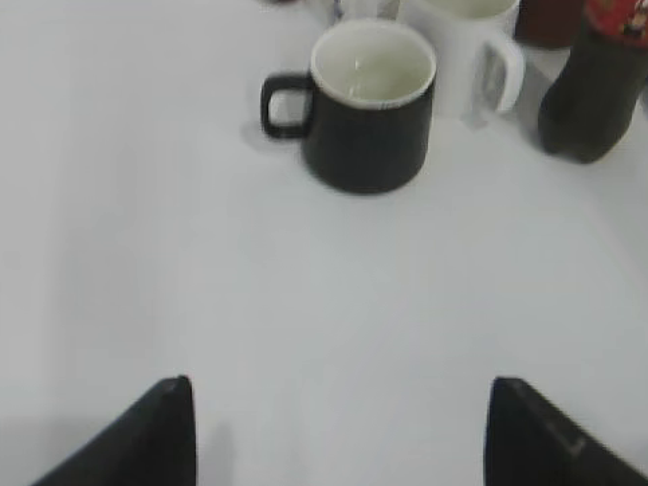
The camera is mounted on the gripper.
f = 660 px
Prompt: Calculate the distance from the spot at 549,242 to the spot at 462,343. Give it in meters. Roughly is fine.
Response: Around 0.10 meters.

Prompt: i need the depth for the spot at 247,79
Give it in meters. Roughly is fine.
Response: Around 0.52 meters.

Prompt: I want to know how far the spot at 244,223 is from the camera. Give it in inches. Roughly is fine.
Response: Around 17 inches.

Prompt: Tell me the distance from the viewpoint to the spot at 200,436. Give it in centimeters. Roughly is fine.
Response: Around 35 centimeters.

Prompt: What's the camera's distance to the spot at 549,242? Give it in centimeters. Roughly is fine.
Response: Around 44 centimeters.

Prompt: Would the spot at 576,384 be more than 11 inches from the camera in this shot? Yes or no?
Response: Yes.

